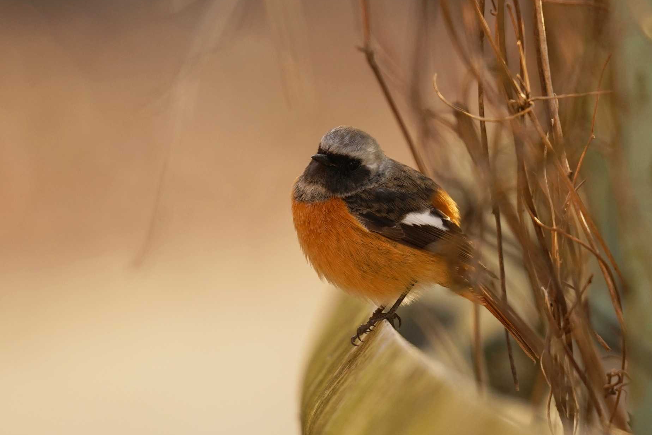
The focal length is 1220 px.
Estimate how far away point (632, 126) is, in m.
0.445
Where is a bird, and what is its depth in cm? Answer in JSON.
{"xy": [386, 232], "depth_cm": 51.2}
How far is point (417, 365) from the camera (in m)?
0.352
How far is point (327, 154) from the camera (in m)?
0.507
